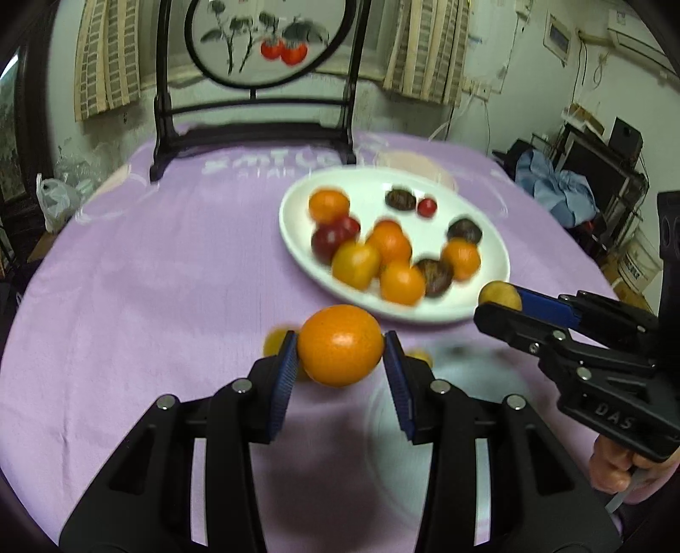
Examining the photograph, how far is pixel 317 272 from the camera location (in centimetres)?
19.1

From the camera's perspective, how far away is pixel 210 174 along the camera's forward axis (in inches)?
13.42

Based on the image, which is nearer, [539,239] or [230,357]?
[230,357]

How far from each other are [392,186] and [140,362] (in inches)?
13.80

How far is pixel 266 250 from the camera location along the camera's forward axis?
250mm

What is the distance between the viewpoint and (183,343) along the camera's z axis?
16.6 centimetres

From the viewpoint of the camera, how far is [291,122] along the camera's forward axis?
1.350ft

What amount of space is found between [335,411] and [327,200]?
19.7cm

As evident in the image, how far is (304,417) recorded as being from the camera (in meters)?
0.148

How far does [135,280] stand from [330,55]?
1.288ft

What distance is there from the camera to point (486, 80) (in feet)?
2.824

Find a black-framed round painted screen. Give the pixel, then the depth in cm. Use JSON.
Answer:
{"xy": [265, 53], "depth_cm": 29.6}

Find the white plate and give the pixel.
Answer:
(293, 229)

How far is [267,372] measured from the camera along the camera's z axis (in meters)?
0.081

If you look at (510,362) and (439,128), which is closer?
(510,362)

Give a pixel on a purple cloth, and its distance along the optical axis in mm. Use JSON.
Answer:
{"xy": [148, 277], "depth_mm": 199}

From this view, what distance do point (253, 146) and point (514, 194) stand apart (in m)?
0.536

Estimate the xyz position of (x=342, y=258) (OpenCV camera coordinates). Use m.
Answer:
(0.002, -0.009, 0.196)

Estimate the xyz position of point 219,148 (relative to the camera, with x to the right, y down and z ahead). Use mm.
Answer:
(-224, -228, 413)
